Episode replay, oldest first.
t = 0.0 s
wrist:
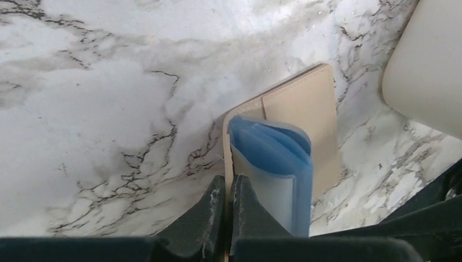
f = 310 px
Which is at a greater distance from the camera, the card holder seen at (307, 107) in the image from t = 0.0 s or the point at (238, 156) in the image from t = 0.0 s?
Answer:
card holder seen at (307, 107) in the image from t = 0.0 s
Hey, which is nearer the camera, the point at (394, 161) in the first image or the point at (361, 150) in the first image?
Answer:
point at (361, 150) in the first image
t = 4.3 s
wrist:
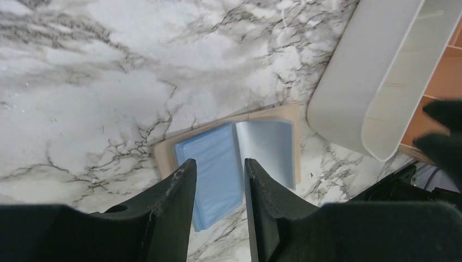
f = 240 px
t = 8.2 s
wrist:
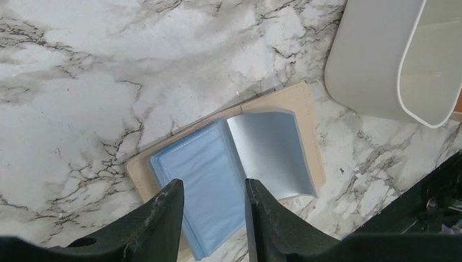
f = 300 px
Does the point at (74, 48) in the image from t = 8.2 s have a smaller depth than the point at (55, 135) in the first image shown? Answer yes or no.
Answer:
No.
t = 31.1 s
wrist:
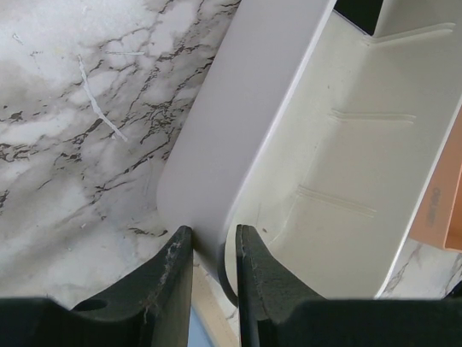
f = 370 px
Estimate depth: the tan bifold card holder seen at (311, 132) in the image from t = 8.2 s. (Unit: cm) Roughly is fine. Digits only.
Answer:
29
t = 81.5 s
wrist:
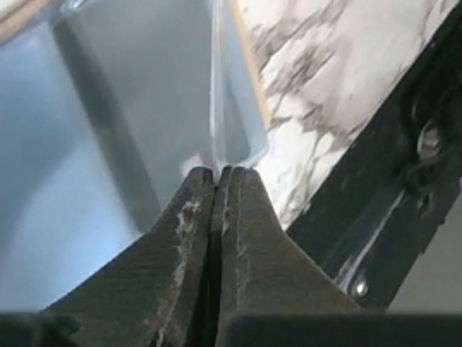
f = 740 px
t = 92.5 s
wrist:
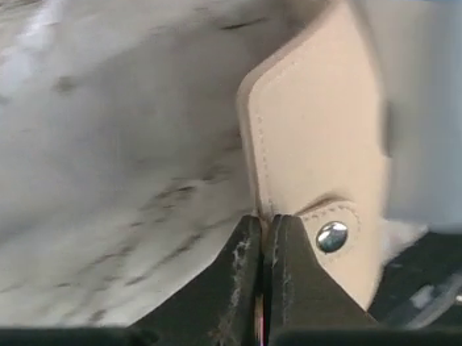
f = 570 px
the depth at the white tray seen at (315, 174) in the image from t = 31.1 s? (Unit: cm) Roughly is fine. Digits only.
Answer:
24
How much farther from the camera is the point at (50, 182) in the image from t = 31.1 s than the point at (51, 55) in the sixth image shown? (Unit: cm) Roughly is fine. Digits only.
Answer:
2
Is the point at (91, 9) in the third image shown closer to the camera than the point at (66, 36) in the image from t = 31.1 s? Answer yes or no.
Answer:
No.
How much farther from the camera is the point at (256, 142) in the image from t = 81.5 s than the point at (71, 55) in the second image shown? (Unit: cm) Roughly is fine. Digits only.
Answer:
13
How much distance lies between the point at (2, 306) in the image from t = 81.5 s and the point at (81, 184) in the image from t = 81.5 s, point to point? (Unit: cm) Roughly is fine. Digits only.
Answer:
5
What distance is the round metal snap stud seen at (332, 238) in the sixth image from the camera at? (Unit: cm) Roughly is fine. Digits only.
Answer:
17
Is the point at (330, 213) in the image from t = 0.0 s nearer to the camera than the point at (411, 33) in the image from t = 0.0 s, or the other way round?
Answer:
point at (411, 33) in the image from t = 0.0 s
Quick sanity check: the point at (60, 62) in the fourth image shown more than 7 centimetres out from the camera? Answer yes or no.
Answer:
Yes.
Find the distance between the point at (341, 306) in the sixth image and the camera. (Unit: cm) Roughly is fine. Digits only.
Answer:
8
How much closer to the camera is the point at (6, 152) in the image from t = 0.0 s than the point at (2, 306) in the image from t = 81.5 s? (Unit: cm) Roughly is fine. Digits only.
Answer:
7
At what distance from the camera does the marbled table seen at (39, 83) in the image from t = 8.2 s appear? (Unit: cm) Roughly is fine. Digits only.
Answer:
18
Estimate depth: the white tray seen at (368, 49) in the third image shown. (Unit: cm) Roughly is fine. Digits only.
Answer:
25
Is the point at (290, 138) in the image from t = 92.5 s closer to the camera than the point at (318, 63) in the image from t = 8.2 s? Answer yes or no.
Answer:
Yes.
